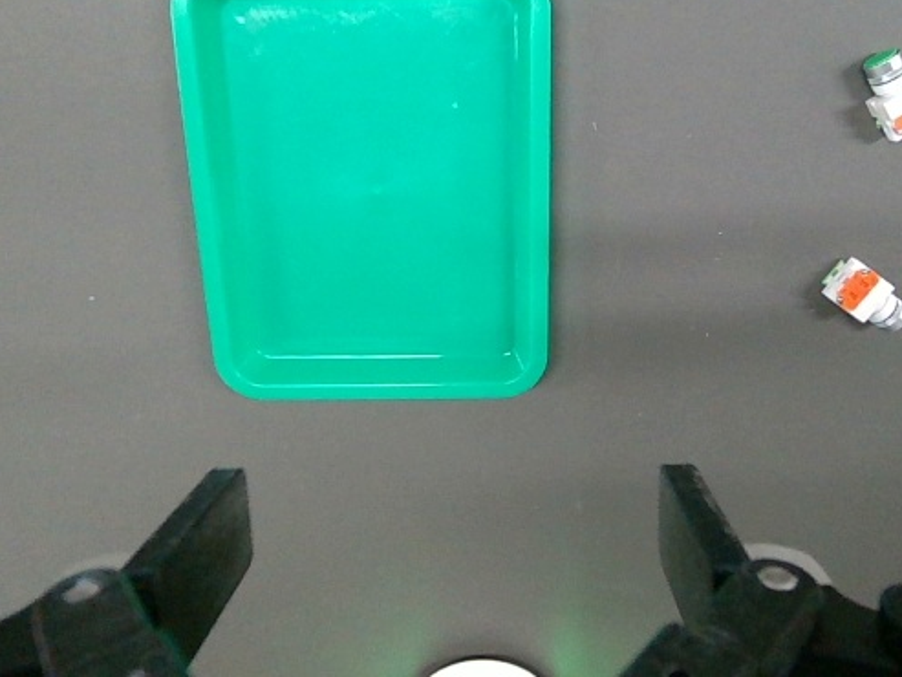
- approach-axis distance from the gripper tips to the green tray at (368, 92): 37.9 centimeters
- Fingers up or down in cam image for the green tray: up
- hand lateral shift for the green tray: left 9.0 centimeters
